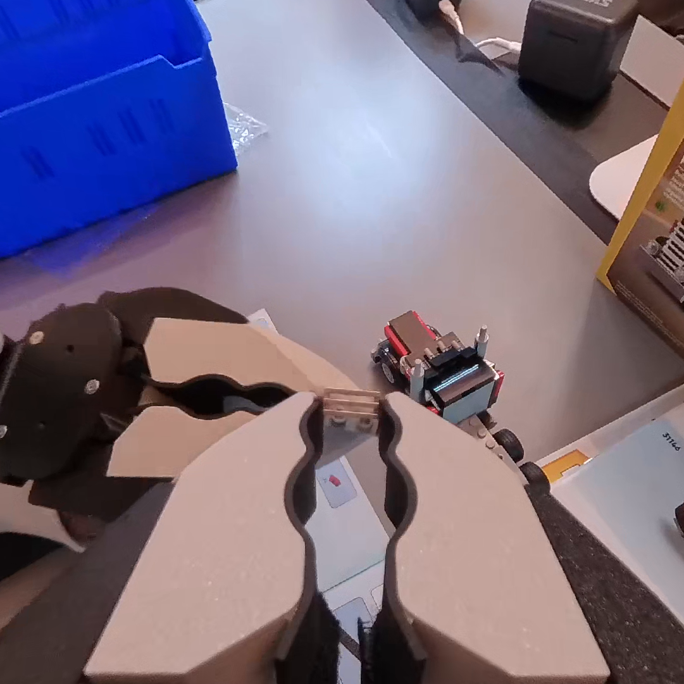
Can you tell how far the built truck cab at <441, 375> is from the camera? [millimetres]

271

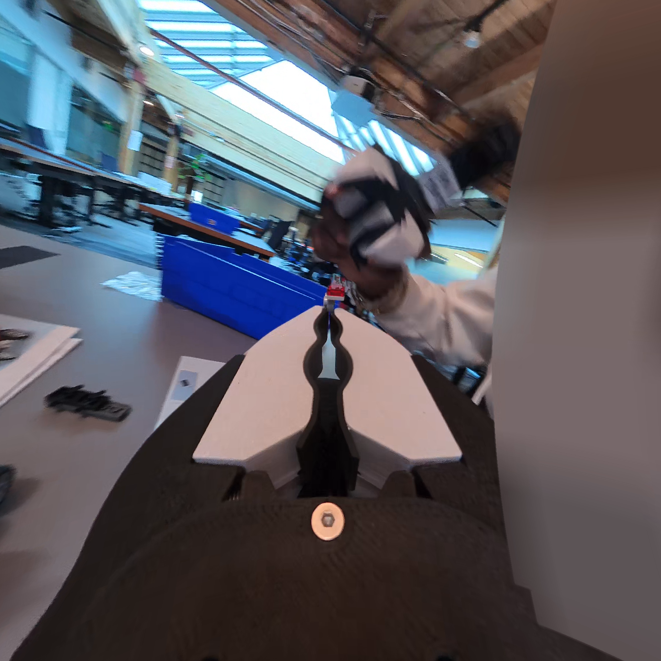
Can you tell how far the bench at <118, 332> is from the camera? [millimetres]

325

